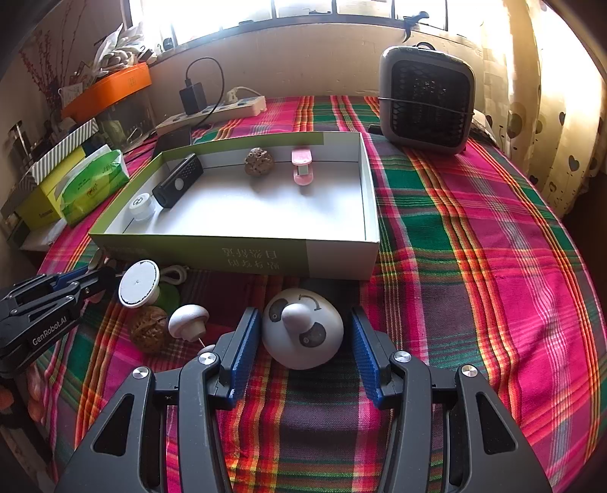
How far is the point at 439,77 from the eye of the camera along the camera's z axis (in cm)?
16.5

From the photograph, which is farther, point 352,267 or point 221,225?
point 221,225

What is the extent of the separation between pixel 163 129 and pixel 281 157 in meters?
0.381

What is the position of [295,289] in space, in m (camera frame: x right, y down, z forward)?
(-0.003, 0.018, 0.123)

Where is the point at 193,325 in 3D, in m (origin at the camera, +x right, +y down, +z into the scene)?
(-0.058, 0.038, 0.112)

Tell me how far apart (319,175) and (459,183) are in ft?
0.506

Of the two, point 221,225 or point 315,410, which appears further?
point 221,225

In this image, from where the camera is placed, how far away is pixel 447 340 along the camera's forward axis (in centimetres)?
10.9

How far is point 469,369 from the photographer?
62 millimetres

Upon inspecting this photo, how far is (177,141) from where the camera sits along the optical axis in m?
0.326

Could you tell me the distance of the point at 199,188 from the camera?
8.86 inches

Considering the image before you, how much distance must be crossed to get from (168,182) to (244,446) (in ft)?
0.759

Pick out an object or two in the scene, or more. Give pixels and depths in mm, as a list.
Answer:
- panda toy (302,328): 104 mm

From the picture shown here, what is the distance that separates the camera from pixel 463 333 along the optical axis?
0.360 feet

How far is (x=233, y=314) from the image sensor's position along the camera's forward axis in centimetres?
13.4

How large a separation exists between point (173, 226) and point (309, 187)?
13.0 centimetres

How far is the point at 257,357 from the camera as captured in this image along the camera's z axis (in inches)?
4.59

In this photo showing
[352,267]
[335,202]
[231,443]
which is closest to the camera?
[231,443]
